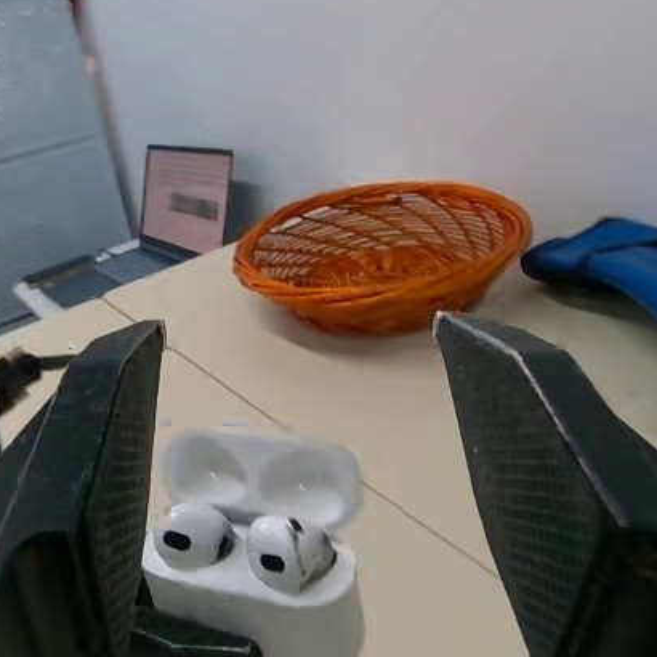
How far away from the viewer does the basket sit in metres? Roughly is fine.
=> 0.67 metres.
What distance separates the earbud at pixel 292,553 from the camera in metres? Roughly is fine.
=> 0.13 metres.
How far off is the basket at pixel 364,260 from the earbud at pixel 292,553 in metres? Roughly is fine.
=> 0.56 metres.
Does the earbud at pixel 292,553 fit in 0.029 metres of space side to side? (yes/no)
=> Yes.
